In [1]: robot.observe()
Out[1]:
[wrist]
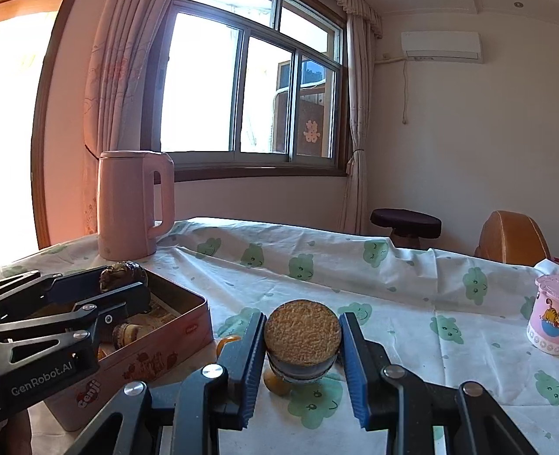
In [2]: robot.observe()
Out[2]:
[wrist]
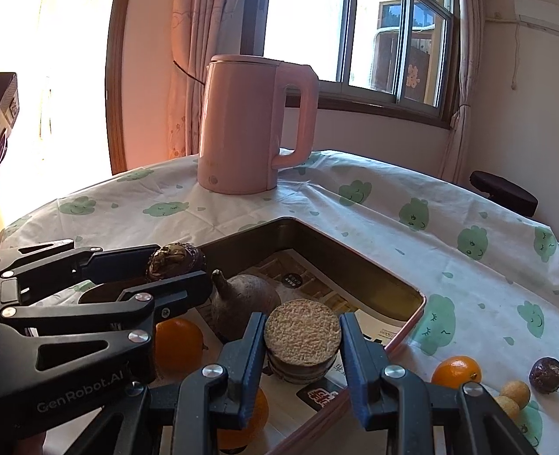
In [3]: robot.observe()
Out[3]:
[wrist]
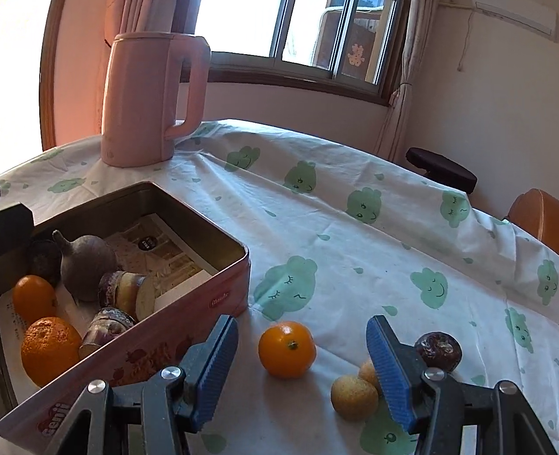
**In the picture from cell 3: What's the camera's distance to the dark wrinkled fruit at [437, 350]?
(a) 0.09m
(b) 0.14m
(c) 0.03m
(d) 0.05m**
b

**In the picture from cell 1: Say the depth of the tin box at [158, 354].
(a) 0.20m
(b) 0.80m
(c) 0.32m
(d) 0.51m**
a

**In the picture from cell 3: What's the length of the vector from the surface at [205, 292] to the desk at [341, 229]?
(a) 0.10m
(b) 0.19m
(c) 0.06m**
b

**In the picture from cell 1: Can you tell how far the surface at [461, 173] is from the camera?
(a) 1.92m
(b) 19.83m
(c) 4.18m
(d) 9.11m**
a

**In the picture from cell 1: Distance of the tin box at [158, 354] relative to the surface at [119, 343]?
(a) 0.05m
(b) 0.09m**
a

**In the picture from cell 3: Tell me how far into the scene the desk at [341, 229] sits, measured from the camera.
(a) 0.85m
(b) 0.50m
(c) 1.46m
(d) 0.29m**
d

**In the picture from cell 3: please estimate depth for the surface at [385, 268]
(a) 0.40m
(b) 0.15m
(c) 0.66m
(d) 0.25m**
d

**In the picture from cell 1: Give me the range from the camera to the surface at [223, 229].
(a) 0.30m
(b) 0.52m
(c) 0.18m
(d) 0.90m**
b

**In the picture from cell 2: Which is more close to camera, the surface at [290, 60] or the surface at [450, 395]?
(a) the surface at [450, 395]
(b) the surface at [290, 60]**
a

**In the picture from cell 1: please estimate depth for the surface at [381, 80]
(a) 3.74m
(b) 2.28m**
b

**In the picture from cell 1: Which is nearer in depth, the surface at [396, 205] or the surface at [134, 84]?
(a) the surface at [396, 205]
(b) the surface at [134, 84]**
b

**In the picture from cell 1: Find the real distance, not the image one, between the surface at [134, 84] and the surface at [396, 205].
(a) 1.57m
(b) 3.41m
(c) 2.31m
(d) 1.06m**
c

